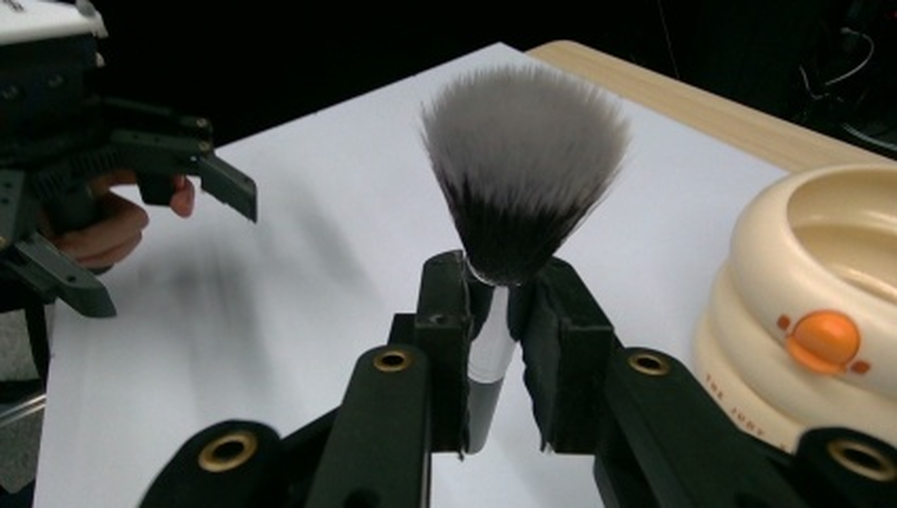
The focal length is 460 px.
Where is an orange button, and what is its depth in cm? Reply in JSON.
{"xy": [824, 339], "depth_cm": 14.2}
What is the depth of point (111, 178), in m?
0.266
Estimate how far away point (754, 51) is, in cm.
113.7
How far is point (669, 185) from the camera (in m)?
0.338
